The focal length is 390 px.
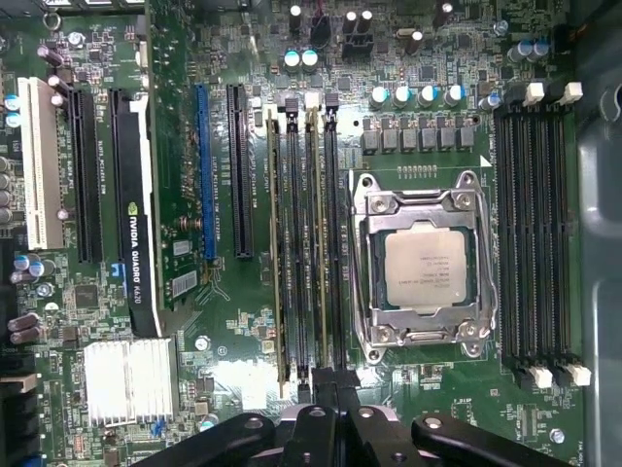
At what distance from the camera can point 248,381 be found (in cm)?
21.0

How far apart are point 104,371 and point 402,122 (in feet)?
0.67

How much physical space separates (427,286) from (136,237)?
0.14 metres

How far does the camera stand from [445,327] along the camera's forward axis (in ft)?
0.68

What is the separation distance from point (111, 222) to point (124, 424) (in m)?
0.11

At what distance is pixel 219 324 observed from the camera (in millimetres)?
208

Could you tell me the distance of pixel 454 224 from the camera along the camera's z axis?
0.20 meters

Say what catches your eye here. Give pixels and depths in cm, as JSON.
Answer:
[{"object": "green motherboard", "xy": [224, 341], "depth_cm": 20.9}, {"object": "square silver processor chip", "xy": [425, 268], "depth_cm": 20.3}]

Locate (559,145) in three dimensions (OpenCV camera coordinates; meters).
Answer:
(0.136, -0.051, 0.208)

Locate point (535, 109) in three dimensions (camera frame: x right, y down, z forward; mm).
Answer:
(117, -67, 196)

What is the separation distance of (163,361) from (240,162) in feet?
0.37

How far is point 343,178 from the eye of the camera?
0.21m

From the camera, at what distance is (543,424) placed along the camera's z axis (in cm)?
21.5

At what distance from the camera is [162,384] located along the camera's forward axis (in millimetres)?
200

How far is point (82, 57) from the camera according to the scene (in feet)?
0.67
